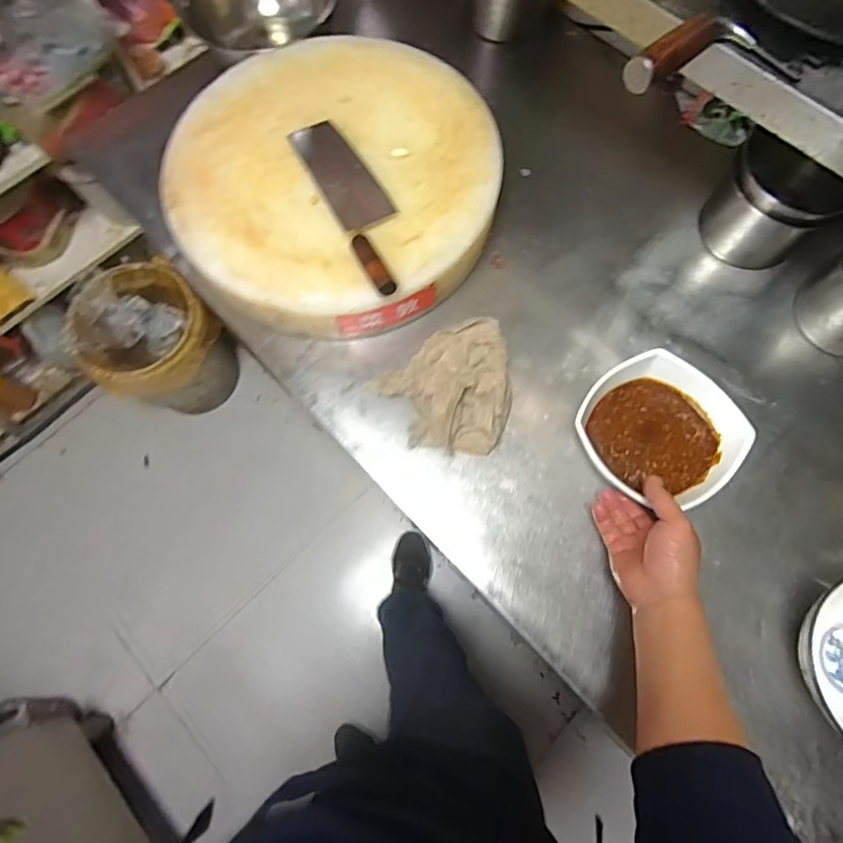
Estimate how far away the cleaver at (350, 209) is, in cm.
65.7
